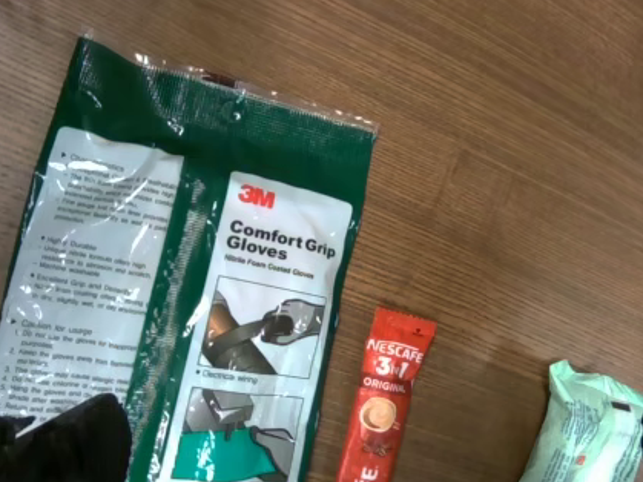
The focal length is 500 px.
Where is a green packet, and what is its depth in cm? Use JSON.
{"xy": [192, 214], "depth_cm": 21.2}
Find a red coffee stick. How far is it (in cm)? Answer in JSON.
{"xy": [404, 333], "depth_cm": 24.8}
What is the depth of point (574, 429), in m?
0.252
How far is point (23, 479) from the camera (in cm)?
6.8
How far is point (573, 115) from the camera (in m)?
0.302
